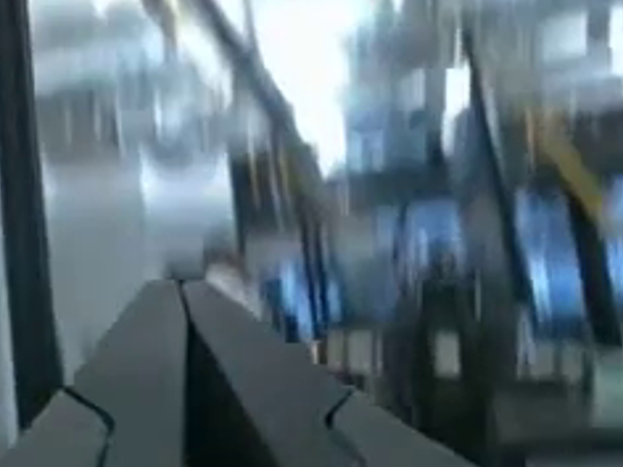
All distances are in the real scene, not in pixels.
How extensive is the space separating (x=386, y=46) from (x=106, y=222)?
1.855 meters

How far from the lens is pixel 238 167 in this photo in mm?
5069

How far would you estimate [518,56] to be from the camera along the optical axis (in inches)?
193.32

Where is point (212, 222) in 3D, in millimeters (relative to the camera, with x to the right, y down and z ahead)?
(-586, -61, 5036)

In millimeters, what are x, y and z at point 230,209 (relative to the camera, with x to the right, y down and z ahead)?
(-479, -139, 5044)

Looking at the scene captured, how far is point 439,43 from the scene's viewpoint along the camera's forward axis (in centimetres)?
464.9

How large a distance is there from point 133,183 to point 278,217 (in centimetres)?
87.0

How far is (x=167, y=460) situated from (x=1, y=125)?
801 millimetres

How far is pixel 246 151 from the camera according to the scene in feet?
16.627

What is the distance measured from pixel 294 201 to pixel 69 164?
1.323m

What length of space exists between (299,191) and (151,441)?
4956 mm

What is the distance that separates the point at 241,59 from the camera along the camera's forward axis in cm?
428.5

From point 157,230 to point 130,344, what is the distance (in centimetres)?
498.5

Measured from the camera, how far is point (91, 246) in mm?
4907

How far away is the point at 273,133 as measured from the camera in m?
5.055

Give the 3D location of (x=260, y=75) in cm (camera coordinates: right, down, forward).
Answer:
(-27.0, -81.4, 442.5)

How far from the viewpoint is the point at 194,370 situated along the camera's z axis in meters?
0.087

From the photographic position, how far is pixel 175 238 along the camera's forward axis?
502.4 centimetres
